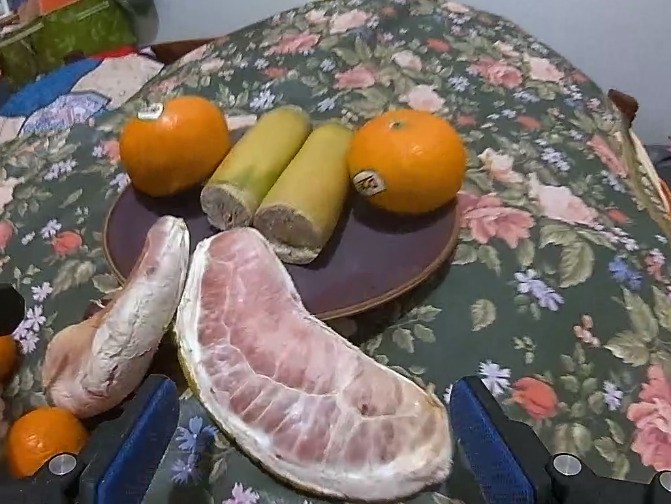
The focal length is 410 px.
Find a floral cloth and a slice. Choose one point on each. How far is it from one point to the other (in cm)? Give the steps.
Floral cloth: at (568, 295), depth: about 18.1 cm
Slice: at (311, 407), depth: about 12.0 cm
Offset in the image plane: about 13.8 cm
Depth offset = 18.1 - 12.0 = 6.1 cm
Straight-line distance = sqrt(offset in the image plane^2 + depth offset^2) = sqrt(13.8^2 + 6.1^2) = 15.1 cm
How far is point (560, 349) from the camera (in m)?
0.161
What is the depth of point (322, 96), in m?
0.343
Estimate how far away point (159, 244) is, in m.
0.135
